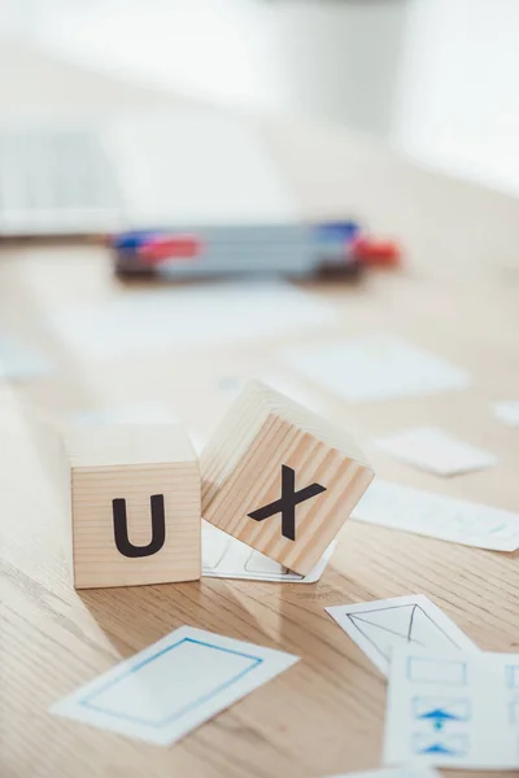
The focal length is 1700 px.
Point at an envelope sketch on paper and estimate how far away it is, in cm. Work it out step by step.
Location: (400, 628)
Opposite edges: (330, 615), (471, 641)
Apparent size = √((471 − 330)² + (641 − 615)²) = 143 px
Actual size ≈ 4.6 cm
Distance = focal length × actual size ÷ apparent size = 1700 × 4.6 ÷ 143 = 54.7 cm
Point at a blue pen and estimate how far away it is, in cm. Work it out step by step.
Location: (239, 249)
Opposite edges: (114, 254), (350, 247)
Apparent size = √((350 − 114)² + (254 − 247)²) = 236 px
Actual size ≈ 12.9 cm
Distance = focal length × actual size ÷ apparent size = 1700 × 12.9 ÷ 236 = 92.9 cm
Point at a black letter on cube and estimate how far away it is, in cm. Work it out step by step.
Location: (123, 528)
Opposite edges: (120, 553), (162, 495)
Apparent size = √((162 − 120)² + (553 − 495)²) = 72 px
Actual size ≈ 2.3 cm
Distance = focal length × actual size ÷ apparent size = 1700 × 2.3 ÷ 72 = 54.3 cm
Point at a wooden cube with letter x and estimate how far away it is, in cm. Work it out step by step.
Location: (280, 477)
Opposite edges: (235, 402), (325, 550)
Apparent size = √((325 − 235)² + (550 − 402)²) = 173 px
Actual size ≈ 5.7 cm
Distance = focal length × actual size ÷ apparent size = 1700 × 5.7 ÷ 173 = 56.0 cm
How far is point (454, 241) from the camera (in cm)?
100.4
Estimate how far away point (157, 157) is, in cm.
105.7
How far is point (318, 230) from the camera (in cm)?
93.6
